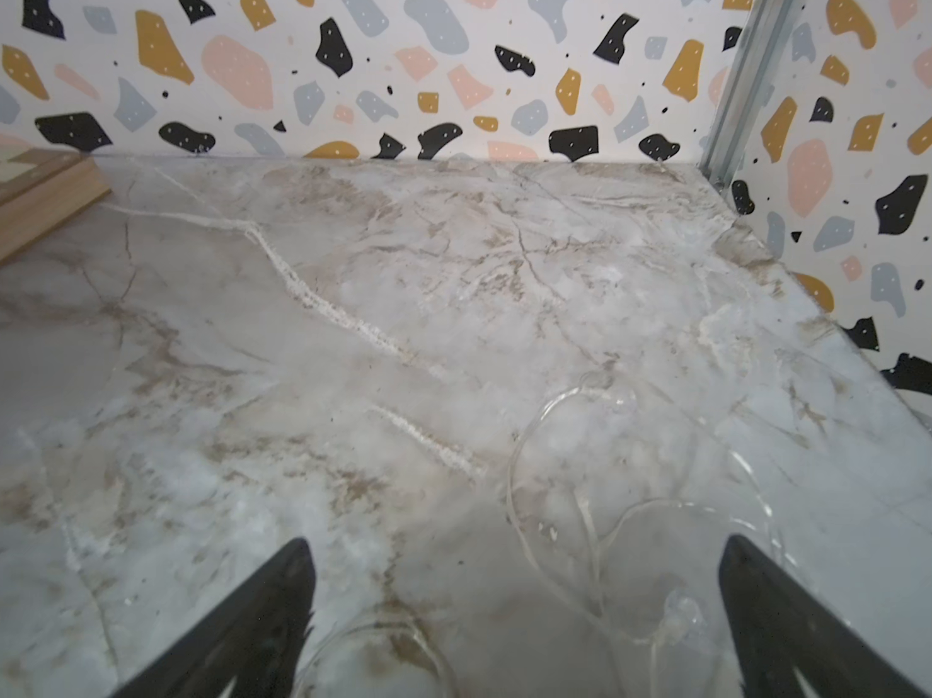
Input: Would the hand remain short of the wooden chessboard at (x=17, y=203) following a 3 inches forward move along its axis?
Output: yes
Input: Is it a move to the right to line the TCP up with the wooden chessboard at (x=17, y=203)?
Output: no
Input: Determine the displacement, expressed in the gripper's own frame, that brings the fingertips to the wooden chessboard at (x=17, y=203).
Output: 13.1 inches left; 1.0 inches up; 8.5 inches forward
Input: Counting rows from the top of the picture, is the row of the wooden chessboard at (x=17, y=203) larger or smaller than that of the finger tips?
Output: smaller
